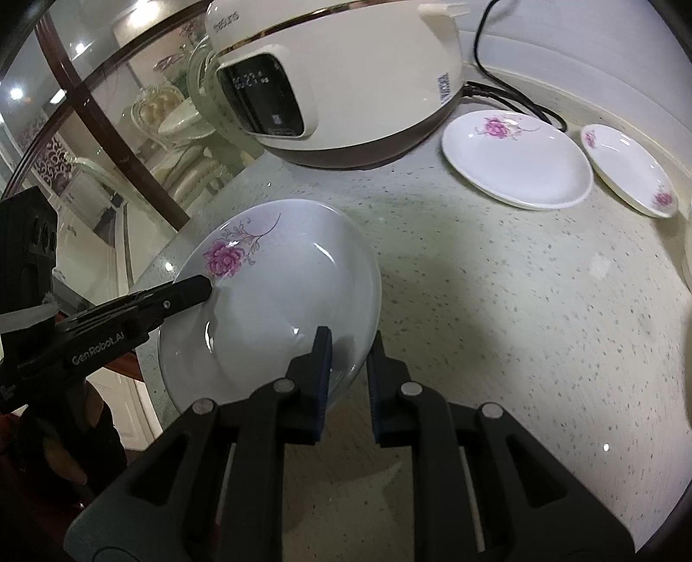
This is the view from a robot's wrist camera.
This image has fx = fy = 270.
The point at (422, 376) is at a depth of 0.142 meters.
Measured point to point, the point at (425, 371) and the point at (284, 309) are 0.093 meters apart.
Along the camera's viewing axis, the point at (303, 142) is 0.207 meters out.
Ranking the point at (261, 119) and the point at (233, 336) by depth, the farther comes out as the point at (261, 119).
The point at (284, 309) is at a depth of 0.161 meters.
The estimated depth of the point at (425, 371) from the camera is 0.143 meters.
